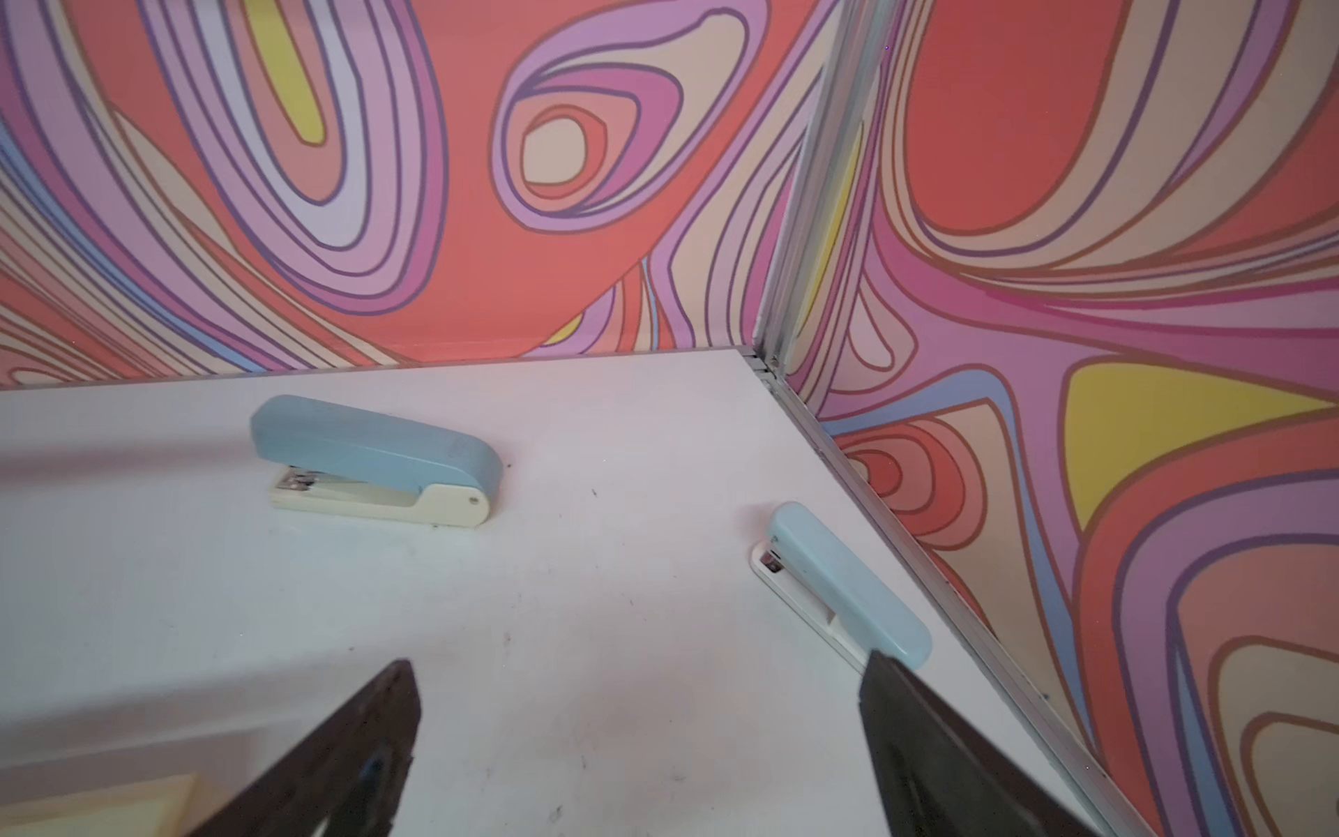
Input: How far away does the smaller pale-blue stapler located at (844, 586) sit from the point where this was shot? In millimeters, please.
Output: 266 millimeters.
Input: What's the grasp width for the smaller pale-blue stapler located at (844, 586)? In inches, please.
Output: 1.9 inches.
